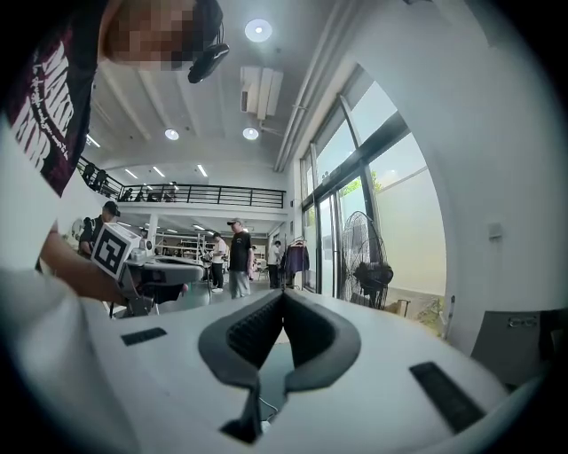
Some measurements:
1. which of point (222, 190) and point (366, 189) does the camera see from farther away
Point (222, 190)
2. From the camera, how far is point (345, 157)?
7.1 ft
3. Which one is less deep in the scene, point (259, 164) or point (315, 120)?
Point (315, 120)
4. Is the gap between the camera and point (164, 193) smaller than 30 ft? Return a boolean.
True
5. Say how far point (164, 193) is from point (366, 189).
21.6 ft
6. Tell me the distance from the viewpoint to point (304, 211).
13.3 ft
